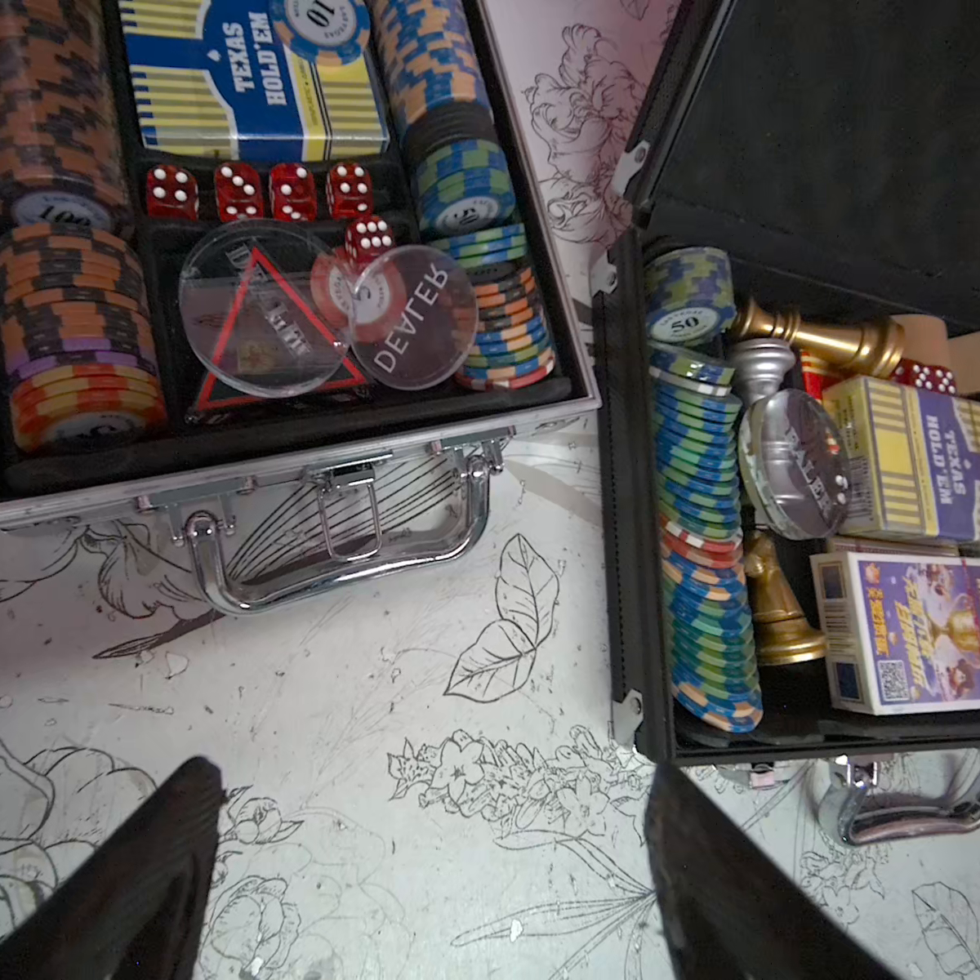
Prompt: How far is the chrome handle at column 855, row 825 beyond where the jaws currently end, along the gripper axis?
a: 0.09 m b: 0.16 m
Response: a

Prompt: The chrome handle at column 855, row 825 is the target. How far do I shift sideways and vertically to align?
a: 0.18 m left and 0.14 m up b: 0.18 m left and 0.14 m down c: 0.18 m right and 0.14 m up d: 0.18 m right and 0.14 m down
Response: d

